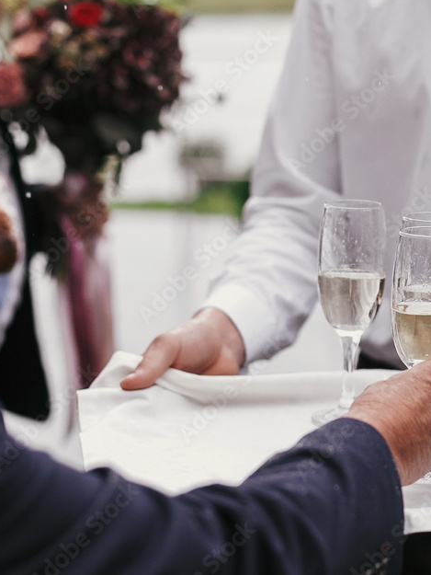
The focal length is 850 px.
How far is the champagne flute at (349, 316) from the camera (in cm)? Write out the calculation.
Edge pixels: (351, 199), (342, 415)
True size ≈ 28.7 cm
Size in pixels = sqrt((351 - 342)^2 + (415 - 199)^2) = 216 px
Depth = focal length * true size / size in pixels = 850 * 28.7 / 216 = 112.9 cm
